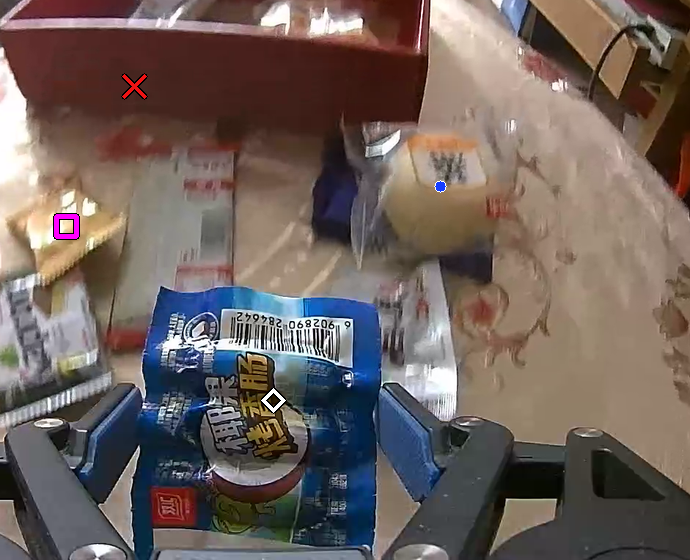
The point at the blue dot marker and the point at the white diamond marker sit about 14 centimeters from each other.
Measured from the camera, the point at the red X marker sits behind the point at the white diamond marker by 18 centimeters.
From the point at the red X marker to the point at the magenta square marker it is 12 centimeters.
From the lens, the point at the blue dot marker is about 24 centimeters away.
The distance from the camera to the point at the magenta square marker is 25 centimeters.
